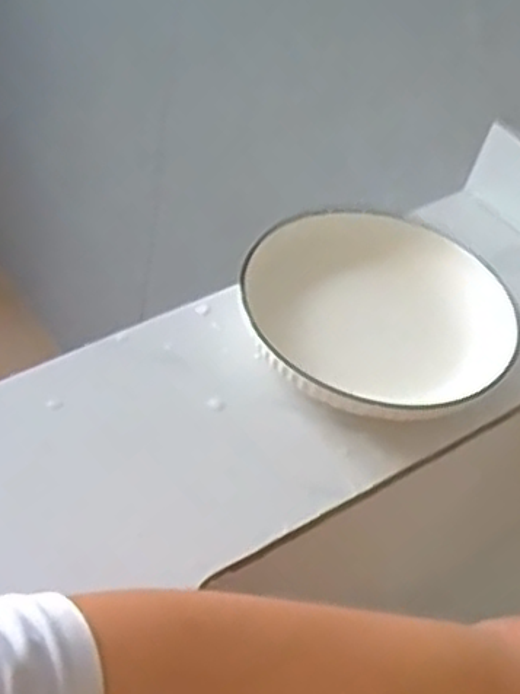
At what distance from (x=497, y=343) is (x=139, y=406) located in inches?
9.46

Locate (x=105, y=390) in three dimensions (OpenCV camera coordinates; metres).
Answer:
(-0.096, 0.027, 0.536)

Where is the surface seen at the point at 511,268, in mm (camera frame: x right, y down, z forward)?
(178, -54, 683)

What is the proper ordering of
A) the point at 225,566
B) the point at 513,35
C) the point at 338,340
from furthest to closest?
the point at 513,35
the point at 338,340
the point at 225,566

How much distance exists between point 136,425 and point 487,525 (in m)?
0.254

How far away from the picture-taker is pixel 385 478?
20.80 inches

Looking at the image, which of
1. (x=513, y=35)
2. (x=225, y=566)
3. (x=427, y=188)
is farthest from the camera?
(x=427, y=188)

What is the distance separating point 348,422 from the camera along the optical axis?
1.823 ft

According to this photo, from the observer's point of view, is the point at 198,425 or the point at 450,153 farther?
the point at 450,153

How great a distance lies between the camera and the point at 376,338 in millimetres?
608

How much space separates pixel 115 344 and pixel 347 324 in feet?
0.517

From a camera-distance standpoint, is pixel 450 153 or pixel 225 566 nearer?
pixel 225 566

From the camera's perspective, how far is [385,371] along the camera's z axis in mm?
596

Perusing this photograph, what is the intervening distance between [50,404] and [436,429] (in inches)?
9.25

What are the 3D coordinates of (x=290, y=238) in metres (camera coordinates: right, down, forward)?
(0.018, -0.073, 0.627)

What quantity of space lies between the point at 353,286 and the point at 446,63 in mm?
224

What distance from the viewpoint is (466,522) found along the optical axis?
0.618 meters

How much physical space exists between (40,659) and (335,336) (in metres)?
0.342

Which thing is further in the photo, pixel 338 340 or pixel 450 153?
pixel 450 153

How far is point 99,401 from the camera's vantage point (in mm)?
533

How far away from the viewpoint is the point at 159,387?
54.6 centimetres

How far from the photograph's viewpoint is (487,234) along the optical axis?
71.1 cm

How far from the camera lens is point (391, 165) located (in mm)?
793
